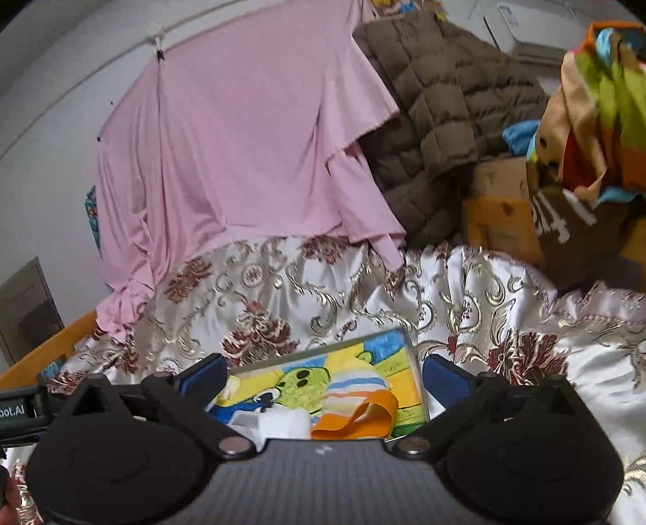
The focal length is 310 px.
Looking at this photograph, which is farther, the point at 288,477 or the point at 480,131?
the point at 480,131

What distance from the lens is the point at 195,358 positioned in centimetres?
58.0

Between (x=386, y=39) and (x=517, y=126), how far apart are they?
1.329 feet

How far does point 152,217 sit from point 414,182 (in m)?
0.940

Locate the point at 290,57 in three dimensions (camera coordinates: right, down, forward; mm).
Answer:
(-126, -795, 987)

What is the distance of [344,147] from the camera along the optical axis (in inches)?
29.75

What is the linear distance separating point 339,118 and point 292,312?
52.4 centimetres

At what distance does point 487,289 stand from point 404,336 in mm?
159

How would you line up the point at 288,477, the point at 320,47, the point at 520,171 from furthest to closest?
the point at 320,47 > the point at 520,171 > the point at 288,477

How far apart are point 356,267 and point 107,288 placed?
117.9 centimetres

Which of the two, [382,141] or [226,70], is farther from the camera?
[226,70]

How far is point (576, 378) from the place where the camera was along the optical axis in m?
0.188

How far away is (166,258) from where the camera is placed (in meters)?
1.039

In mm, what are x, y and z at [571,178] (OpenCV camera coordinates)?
(286, -104, 258)

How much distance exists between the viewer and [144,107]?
100.8cm

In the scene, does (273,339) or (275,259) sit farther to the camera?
(275,259)

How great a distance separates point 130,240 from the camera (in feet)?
3.521

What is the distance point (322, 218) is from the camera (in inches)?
40.20

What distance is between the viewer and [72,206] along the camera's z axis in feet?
3.557

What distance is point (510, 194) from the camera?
49.0cm

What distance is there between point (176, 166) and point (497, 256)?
1.095m

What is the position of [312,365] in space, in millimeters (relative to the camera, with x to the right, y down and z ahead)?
(-19, 182, 522)

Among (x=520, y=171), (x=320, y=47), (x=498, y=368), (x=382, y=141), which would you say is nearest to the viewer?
(x=498, y=368)
